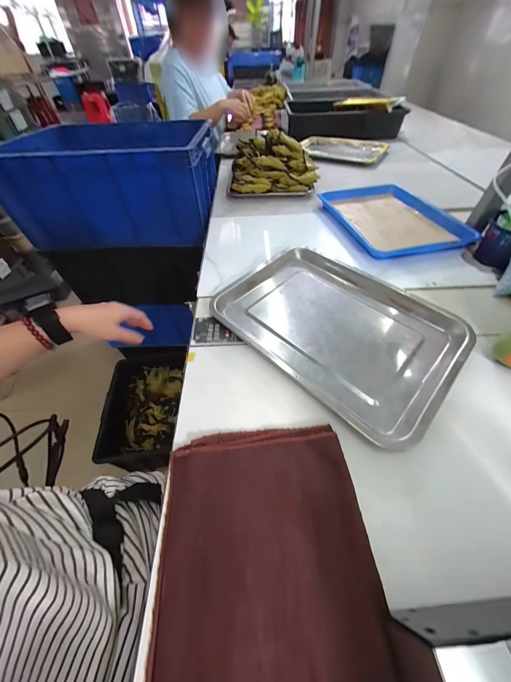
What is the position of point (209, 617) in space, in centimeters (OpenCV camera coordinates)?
(-3.8, 22.9, 20.3)

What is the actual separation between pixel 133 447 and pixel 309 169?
3.564ft

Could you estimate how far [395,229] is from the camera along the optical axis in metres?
0.592

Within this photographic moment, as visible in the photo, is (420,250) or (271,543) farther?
(420,250)

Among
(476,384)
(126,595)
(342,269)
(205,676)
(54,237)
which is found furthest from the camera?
(54,237)

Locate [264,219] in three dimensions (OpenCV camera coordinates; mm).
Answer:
(24, -326, 657)

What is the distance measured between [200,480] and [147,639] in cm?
11.7

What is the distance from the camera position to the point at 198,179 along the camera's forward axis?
1.998 ft

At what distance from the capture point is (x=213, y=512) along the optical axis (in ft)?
0.812

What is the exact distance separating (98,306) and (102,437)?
2.329ft

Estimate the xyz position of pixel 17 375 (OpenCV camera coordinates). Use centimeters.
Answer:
(-109.5, 15.6, 112.5)

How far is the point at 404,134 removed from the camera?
1.194 metres

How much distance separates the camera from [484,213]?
1.671 feet

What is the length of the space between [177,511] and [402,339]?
376 millimetres

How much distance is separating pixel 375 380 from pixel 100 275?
2.621 ft

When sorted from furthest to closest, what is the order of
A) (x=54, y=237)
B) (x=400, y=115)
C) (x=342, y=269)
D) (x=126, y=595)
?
(x=400, y=115) > (x=54, y=237) > (x=342, y=269) > (x=126, y=595)

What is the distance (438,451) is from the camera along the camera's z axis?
0.873ft

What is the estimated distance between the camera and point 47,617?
0.188 metres

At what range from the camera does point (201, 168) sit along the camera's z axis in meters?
0.627

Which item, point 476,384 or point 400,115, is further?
point 400,115

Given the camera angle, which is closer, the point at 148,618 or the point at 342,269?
the point at 148,618

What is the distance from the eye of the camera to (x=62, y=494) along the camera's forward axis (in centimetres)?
30.1

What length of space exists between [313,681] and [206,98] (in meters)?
1.545
